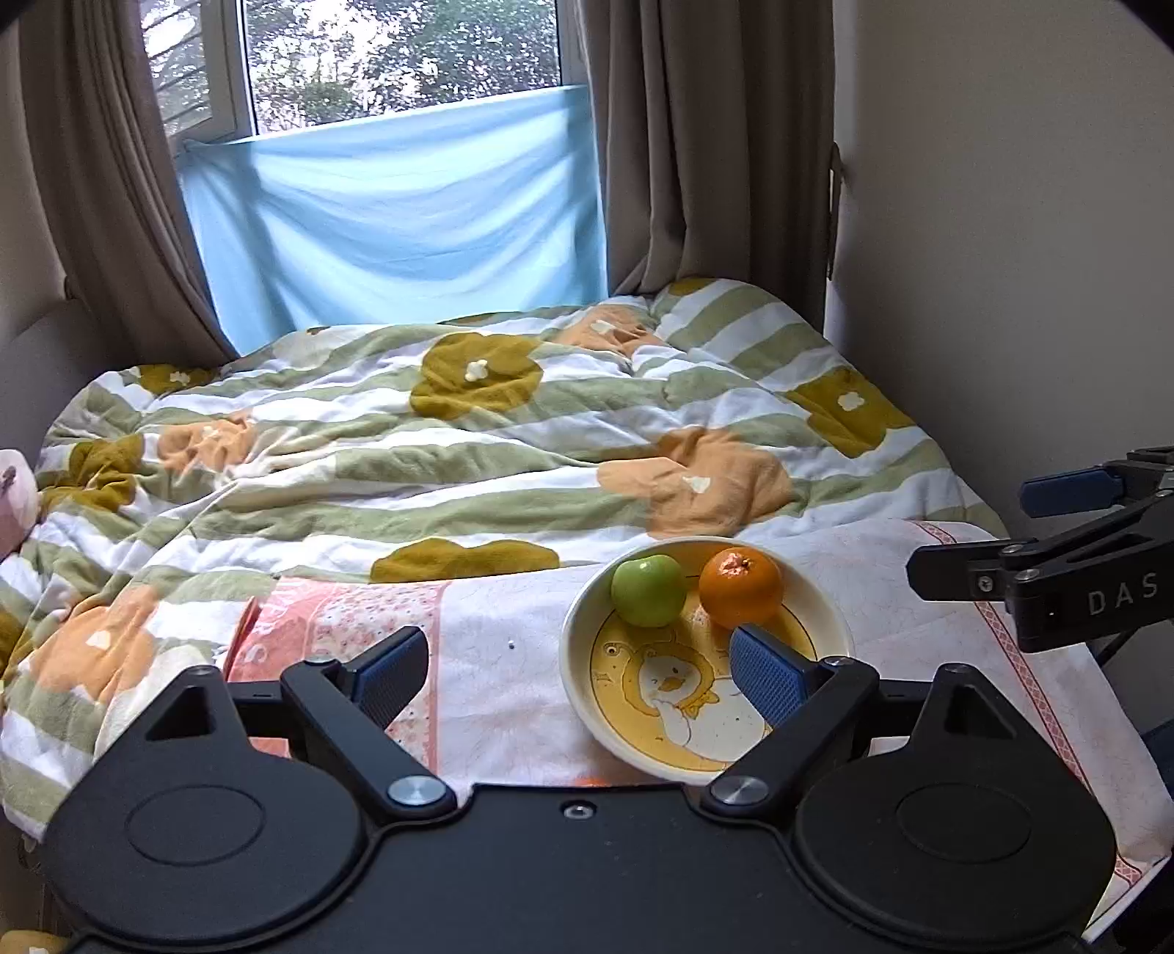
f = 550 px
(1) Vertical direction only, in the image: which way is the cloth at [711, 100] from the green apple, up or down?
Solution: up
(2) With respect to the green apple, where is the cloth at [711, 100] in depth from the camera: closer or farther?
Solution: farther
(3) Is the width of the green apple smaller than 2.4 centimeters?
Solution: no
